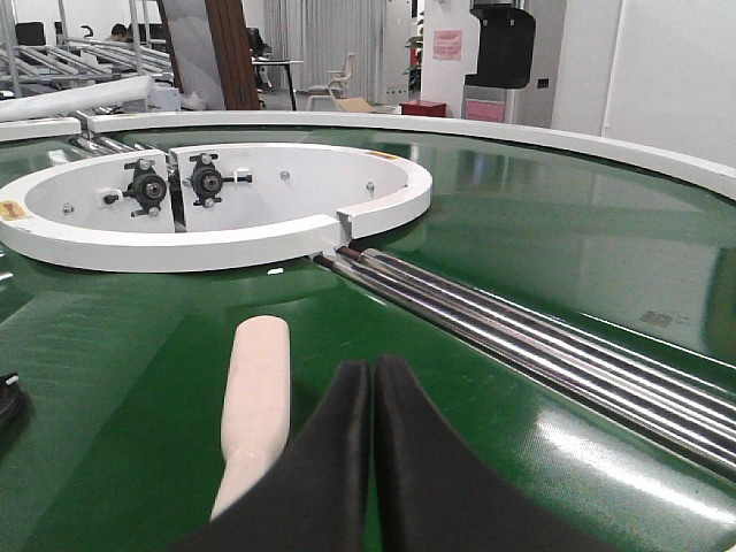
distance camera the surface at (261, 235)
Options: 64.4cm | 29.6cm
64.4cm
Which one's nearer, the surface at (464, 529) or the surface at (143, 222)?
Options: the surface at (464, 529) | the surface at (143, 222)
the surface at (464, 529)
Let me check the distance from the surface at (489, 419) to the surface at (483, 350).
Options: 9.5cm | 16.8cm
9.5cm
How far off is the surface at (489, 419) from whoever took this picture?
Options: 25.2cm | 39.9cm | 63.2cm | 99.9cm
39.9cm
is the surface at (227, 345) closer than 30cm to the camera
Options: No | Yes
No
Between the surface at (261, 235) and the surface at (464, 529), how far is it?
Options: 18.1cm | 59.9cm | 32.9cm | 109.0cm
59.9cm
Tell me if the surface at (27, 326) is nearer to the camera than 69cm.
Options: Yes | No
Yes
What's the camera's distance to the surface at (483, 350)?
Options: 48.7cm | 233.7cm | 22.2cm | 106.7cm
48.7cm
